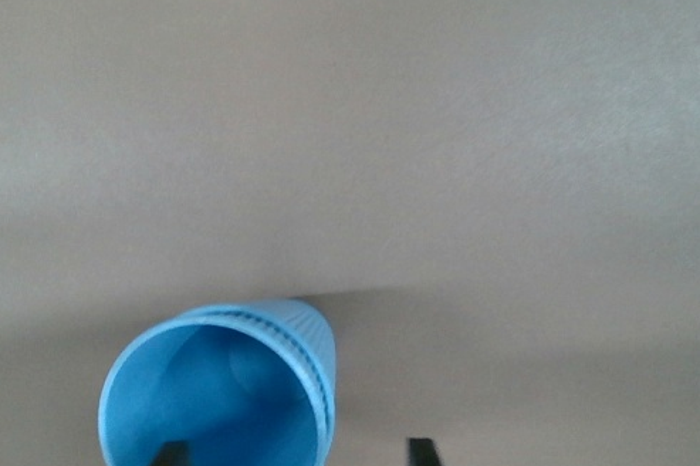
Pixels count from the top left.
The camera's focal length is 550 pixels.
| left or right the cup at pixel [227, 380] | Left |
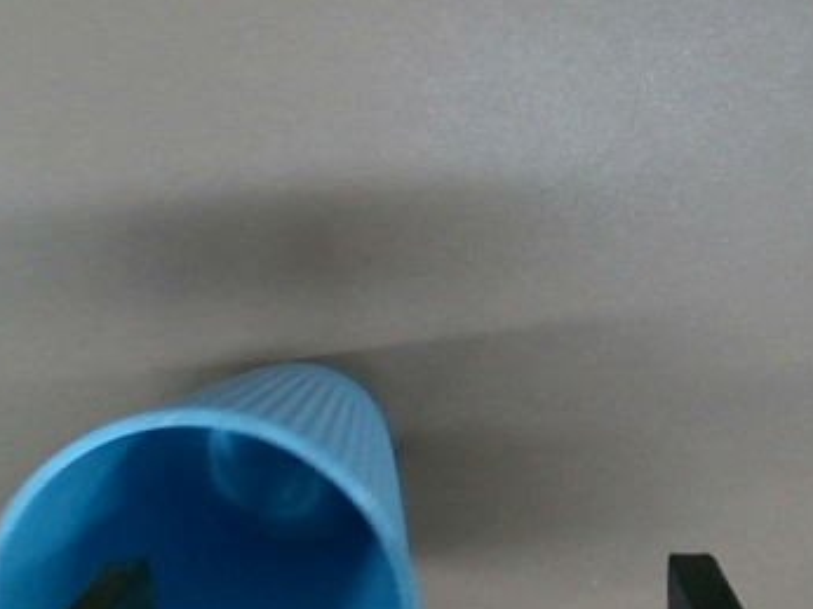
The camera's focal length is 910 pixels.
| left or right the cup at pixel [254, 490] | Left |
